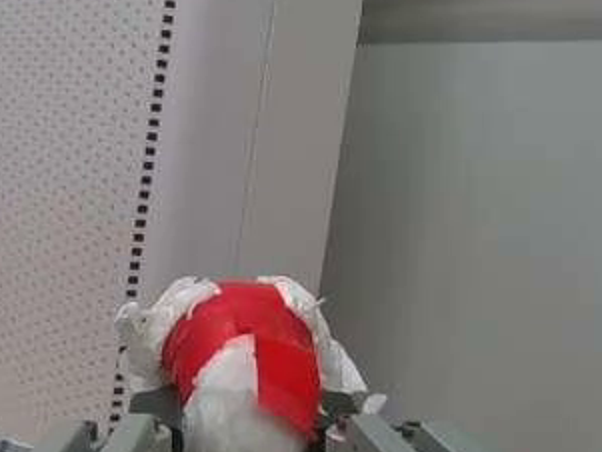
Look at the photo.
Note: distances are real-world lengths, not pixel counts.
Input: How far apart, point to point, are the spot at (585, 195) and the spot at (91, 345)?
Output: 628 mm.
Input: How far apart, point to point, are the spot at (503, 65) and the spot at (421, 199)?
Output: 213 mm.
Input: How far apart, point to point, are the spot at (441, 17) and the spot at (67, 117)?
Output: 585 mm.
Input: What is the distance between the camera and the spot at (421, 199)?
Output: 1150 mm.
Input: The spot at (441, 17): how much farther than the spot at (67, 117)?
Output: 338 mm.
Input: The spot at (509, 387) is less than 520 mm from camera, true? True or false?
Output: False.
